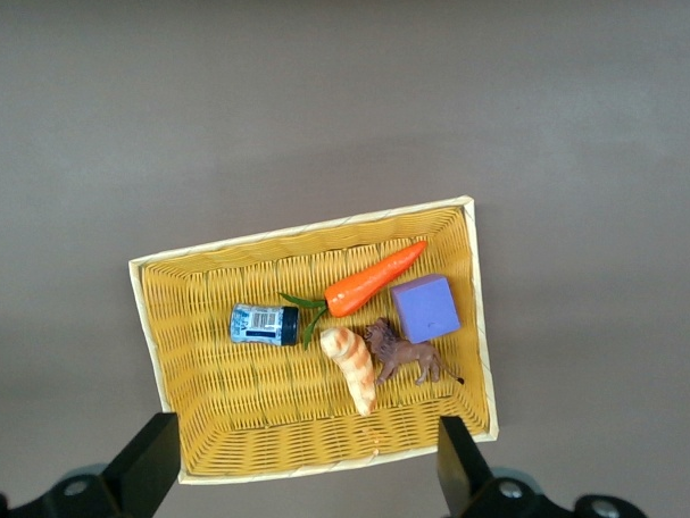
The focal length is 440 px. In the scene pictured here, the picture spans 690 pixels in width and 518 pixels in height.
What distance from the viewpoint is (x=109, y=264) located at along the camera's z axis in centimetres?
54.7

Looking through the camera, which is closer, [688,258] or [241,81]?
[241,81]

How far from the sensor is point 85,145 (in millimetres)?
532

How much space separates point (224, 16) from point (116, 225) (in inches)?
11.22

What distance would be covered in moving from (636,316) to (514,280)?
6.73 inches

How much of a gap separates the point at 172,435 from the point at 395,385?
0.453 metres

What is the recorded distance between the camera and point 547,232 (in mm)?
557

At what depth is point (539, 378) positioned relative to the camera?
0.575 m

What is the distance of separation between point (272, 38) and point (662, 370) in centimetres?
65.7

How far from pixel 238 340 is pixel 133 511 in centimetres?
40.5

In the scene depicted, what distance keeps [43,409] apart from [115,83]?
0.425 meters

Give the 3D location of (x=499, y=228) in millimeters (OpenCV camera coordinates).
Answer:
(195, -38, 555)

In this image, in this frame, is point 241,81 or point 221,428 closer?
point 241,81

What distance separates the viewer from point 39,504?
0.337ft

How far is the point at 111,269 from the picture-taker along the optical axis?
54.7cm

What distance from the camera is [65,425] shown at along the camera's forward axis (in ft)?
1.851

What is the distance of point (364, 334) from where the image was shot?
0.549 m

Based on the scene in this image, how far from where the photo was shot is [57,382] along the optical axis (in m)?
0.559

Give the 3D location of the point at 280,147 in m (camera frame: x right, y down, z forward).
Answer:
(-0.079, -0.137, 0.539)

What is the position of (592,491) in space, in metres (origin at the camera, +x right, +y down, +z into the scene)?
(0.337, 0.316, 0.590)
